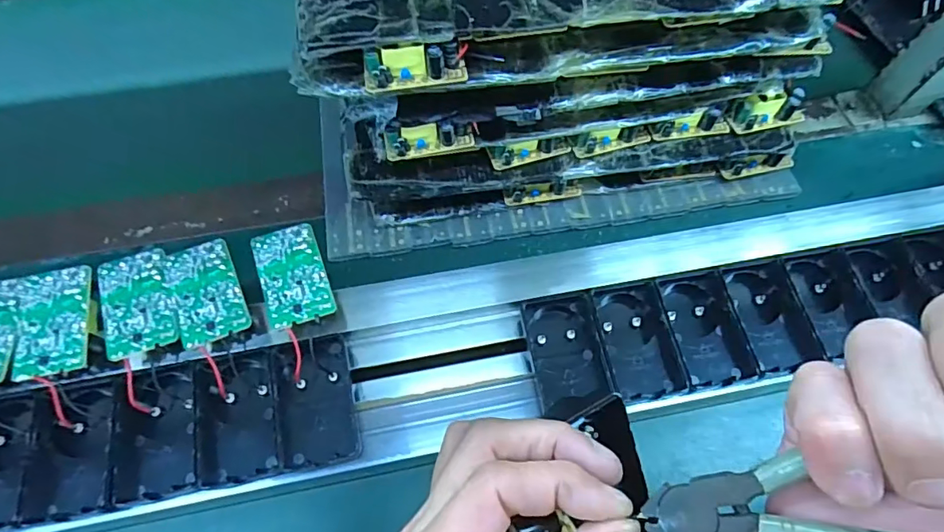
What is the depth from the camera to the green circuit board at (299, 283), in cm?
30.2
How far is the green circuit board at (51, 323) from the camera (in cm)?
28.6
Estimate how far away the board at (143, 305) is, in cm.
29.2
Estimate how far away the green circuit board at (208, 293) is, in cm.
29.7
